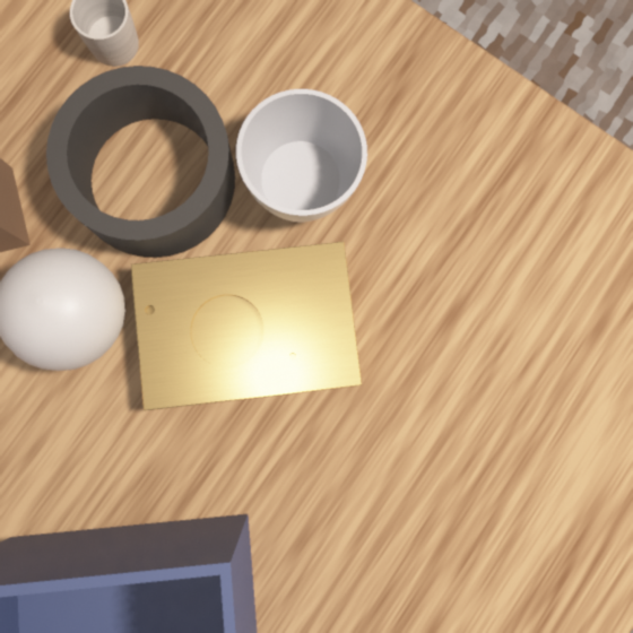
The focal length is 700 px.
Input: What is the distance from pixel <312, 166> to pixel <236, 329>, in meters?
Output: 0.11 m
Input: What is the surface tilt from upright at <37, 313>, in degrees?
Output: 80°
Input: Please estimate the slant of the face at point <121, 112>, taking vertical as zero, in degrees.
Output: 0°
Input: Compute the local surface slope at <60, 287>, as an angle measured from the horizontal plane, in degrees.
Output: 22°
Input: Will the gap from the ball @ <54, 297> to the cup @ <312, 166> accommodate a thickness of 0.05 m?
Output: yes
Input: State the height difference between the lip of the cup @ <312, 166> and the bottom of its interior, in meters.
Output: 0.05 m
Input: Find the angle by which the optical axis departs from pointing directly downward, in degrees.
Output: 7°
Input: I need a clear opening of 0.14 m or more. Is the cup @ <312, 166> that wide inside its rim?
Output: no
